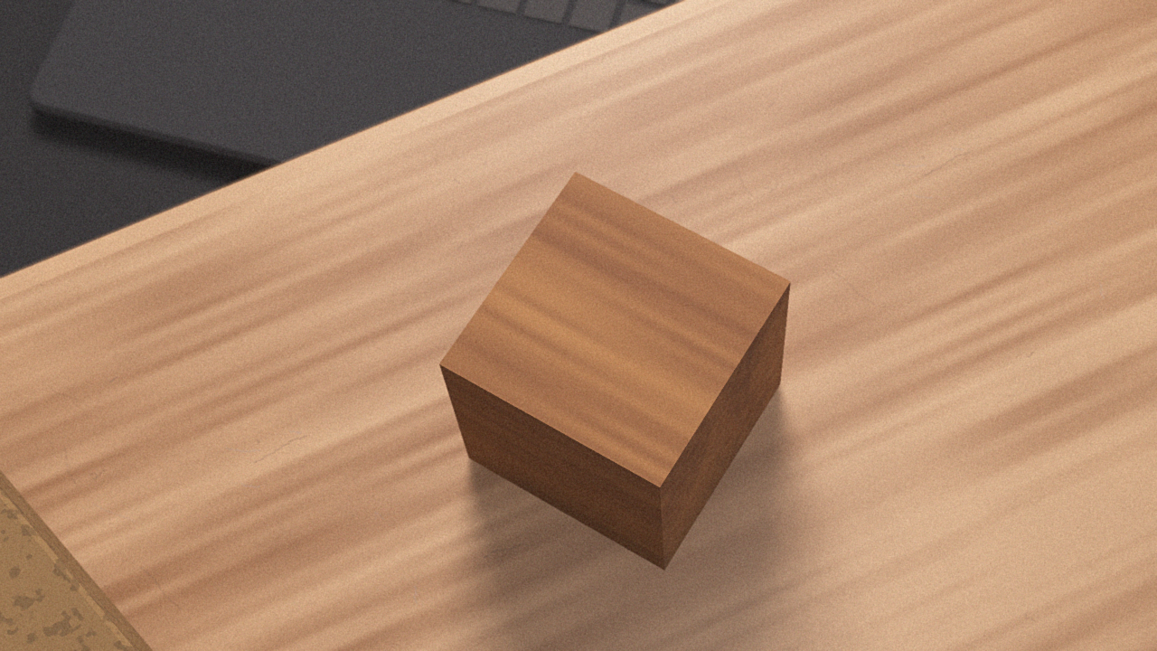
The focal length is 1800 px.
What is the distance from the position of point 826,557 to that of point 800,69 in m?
0.099

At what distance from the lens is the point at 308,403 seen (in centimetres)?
32.5

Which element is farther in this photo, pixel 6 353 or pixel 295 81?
pixel 295 81

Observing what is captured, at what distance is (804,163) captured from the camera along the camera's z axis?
340 mm

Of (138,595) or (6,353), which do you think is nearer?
(138,595)

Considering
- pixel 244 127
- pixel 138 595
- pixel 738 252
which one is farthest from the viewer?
pixel 244 127

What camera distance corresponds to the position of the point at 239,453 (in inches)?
12.66

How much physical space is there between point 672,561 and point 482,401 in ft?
0.156

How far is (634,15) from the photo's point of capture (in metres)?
0.716

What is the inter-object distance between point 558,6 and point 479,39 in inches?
1.35

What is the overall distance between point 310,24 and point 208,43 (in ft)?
0.137

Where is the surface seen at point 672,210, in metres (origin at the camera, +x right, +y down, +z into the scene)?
(0.018, -0.022, 0.338)

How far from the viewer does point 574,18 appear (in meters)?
0.717

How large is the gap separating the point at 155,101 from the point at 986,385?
1.550 ft

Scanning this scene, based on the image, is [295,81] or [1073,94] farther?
[295,81]

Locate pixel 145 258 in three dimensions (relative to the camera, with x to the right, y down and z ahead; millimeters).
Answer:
(-82, -13, 340)

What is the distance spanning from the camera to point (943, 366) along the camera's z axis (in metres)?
0.320

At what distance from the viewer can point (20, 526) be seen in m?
0.260

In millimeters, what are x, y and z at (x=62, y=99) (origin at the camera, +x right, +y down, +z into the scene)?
(-205, -90, 716)

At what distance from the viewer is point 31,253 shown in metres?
0.703

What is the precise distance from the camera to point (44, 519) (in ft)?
1.044

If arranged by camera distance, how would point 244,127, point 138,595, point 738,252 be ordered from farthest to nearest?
point 244,127 → point 738,252 → point 138,595
